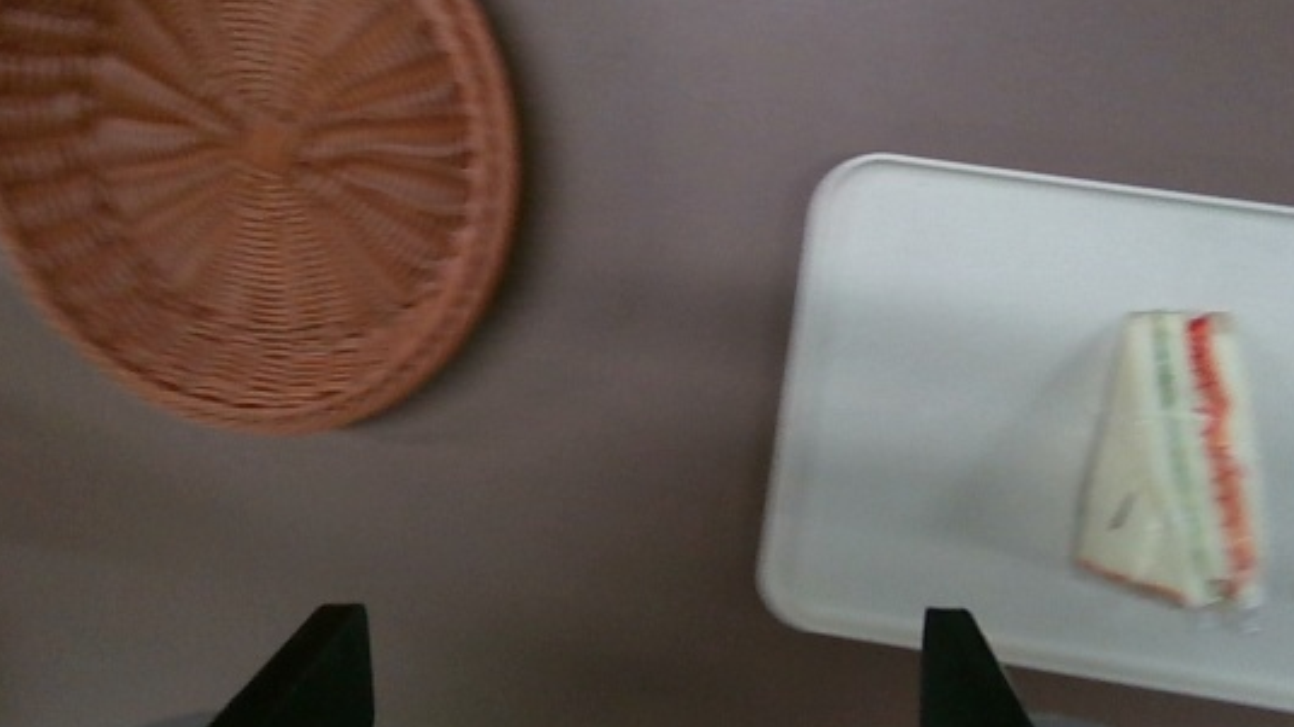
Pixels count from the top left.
> On a crowded shelf, which would be harder to squeeze into a gap, the sandwich at [1179, 462] or the reddish-brown wicker basket at [237, 124]?
the reddish-brown wicker basket
> If the arm's fingers were set just wide enough for the reddish-brown wicker basket at [237, 124], would they be too wide for the sandwich at [1179, 462]?
yes
